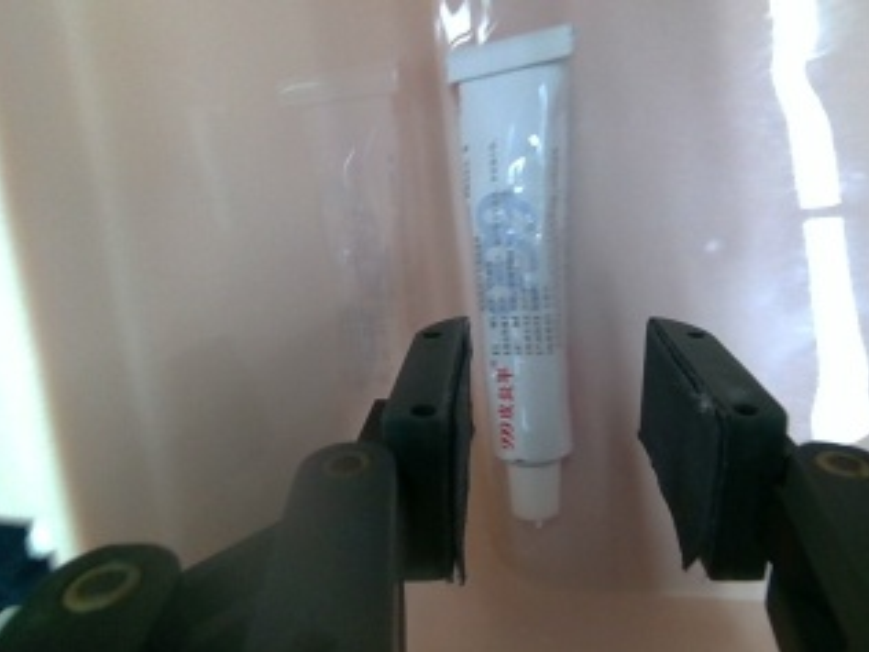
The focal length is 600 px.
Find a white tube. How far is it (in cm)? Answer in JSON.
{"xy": [521, 276], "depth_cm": 15.6}
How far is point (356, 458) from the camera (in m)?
0.072
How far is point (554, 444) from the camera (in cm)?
16.3
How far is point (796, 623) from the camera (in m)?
0.063
